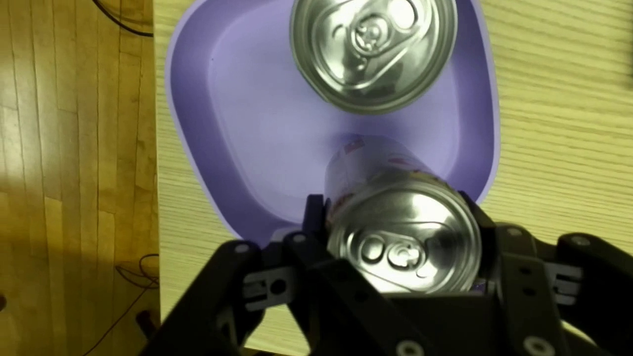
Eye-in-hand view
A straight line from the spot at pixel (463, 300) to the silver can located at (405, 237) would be 41 mm long.
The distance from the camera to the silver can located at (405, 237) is 133 mm.
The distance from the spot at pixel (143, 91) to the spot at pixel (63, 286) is 823 mm.
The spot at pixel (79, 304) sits 1337 mm from the camera.
